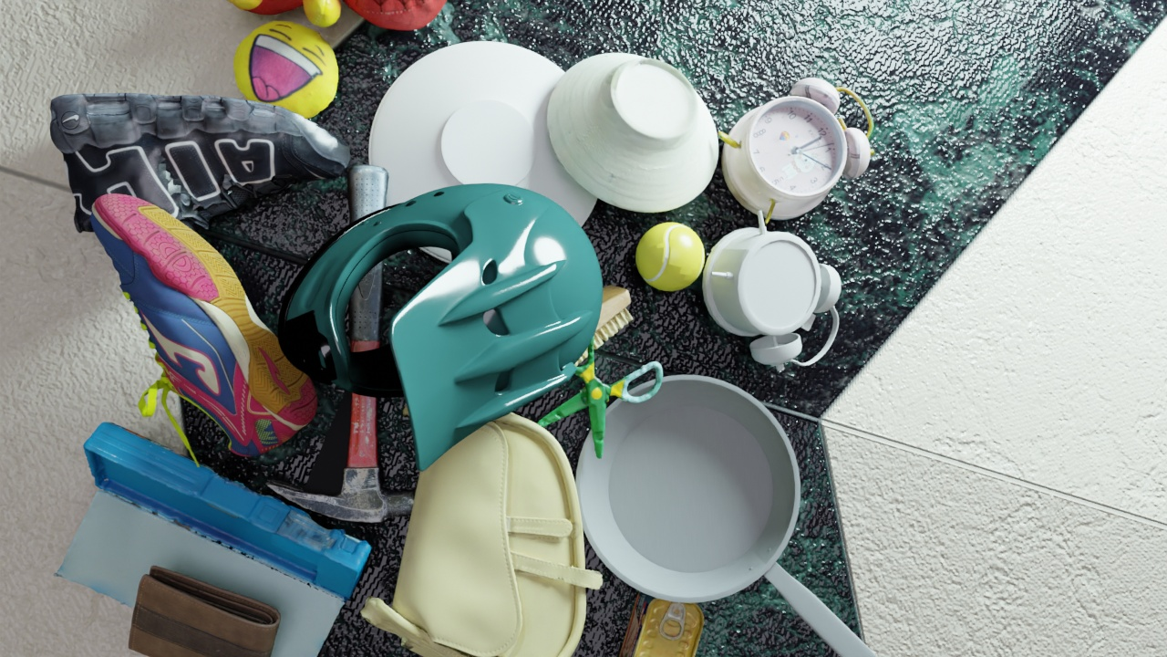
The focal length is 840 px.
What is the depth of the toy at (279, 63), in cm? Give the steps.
Edge pixels: (233, 68), (338, 68)
Physical span across the line of sight ≈ 9.8 cm
Apparent span = 338 − 233 = 105 px
Depth = focal length × physical span ÷ apparent span = 840 × 9.8 ÷ 105 = 78.4 cm
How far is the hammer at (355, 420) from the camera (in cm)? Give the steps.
Edge pixels: (387, 170), (299, 506)
Physical span across the line of sight ≈ 31.9 cm
Apparent span = √((387 − 299)² + (506 − 170)²) = 347 px
Depth = focal length × physical span ÷ apparent span = 840 × 31.9 ÷ 347 = 77.2 cm
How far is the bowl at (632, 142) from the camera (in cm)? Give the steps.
Edge pixels: (548, 132), (717, 132)
Physical span across the line of sight ≈ 15.9 cm
Apparent span = 717 − 548 = 169 px
Depth = focal length × physical span ÷ apparent span = 840 × 15.9 ÷ 169 = 79.0 cm
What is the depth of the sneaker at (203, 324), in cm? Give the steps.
Edge pixels: (105, 195), (282, 444)
Physical span across the line of sight ≈ 25.1 cm
Apparent span = √((282 − 105)² + (444 − 195)²) = 305 px
Depth = focal length × physical span ÷ apparent span = 840 × 25.1 ÷ 305 = 69.1 cm
